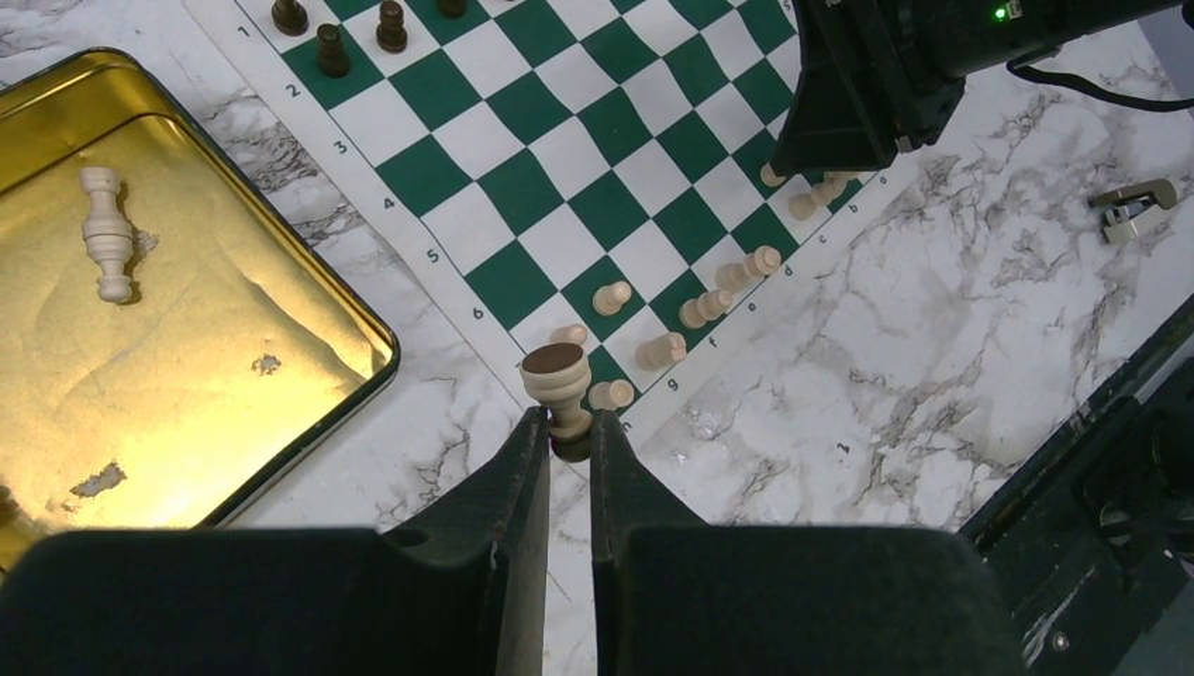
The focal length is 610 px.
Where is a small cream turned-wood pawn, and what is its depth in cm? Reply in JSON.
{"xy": [106, 226], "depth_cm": 25.8}
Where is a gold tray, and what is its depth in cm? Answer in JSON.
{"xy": [176, 390], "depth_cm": 26.9}
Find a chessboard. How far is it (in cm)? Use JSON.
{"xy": [545, 147], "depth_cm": 34.7}
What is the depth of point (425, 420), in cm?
30.3
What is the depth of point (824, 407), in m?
0.38
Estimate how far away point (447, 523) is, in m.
0.08
